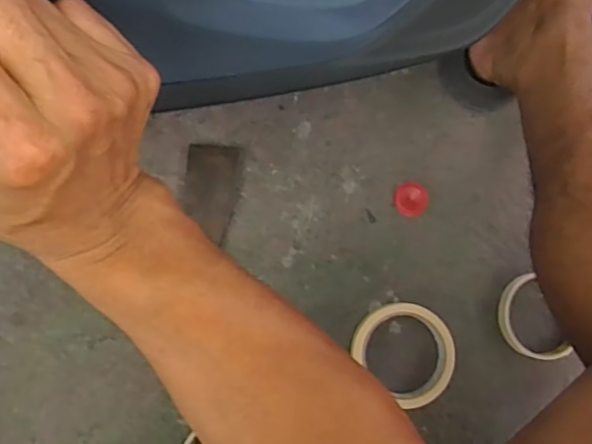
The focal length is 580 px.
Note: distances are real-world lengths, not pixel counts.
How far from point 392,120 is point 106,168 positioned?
1.325ft

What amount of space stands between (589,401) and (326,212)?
0.31 m

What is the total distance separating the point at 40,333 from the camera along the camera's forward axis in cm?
55.2

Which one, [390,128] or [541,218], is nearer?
[541,218]

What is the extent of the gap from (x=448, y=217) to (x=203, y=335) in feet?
1.23

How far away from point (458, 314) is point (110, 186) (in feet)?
1.40

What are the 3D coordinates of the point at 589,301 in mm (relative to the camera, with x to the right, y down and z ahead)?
(199, 54, 382)

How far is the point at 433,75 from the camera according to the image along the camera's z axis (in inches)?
23.76

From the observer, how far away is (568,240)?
0.41m

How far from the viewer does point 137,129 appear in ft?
0.85

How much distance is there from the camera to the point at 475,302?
0.59 m

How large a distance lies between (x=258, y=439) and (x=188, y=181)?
339mm

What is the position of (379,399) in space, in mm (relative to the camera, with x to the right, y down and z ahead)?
(42, 88, 288)

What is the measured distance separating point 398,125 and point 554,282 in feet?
0.81

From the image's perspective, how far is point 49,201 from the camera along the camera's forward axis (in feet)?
0.76

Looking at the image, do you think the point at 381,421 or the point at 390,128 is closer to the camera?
the point at 381,421

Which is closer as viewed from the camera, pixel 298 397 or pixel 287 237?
pixel 298 397

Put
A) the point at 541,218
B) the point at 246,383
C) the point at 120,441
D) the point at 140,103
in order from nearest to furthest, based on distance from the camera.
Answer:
the point at 140,103 < the point at 246,383 < the point at 541,218 < the point at 120,441

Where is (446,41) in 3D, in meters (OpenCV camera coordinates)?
(0.105, -0.126, 0.399)

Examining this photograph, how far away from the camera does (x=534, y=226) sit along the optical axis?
0.46 meters

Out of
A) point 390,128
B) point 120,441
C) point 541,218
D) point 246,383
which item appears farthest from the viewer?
point 390,128

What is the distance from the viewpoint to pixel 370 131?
597mm

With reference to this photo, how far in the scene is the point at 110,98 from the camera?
0.744 ft
